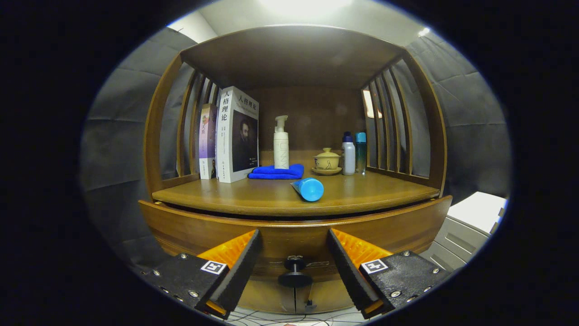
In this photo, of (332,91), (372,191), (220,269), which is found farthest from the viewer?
(332,91)

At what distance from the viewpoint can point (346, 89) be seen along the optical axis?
1.564ft

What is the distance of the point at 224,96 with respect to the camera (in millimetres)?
298

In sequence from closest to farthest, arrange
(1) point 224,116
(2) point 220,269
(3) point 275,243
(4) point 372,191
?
1. (2) point 220,269
2. (3) point 275,243
3. (4) point 372,191
4. (1) point 224,116

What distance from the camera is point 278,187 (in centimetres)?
28.1

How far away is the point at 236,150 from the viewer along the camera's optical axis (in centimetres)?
34.1

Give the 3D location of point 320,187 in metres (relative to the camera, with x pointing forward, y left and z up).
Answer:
(0.196, -0.037, -0.029)

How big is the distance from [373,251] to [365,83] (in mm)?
564

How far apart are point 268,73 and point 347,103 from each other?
1.039 feet

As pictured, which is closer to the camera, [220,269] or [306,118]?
[220,269]

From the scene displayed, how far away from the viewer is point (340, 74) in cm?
36.5

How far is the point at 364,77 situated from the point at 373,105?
11.8cm

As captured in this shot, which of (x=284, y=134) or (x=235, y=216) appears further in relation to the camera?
(x=284, y=134)

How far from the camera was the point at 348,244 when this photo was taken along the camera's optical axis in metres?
0.109

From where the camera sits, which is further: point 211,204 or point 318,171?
point 318,171

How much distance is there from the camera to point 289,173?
0.371 metres

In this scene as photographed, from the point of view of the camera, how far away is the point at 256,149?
452mm

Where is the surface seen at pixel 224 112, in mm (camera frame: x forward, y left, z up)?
(301, 163, 152)

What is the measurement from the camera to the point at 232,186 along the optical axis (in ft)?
0.943

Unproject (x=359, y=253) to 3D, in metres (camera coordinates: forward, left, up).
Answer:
(0.089, -0.052, -0.076)

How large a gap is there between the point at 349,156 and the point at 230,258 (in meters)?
0.387

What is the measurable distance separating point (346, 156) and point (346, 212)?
0.256 meters

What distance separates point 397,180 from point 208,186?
1.404ft
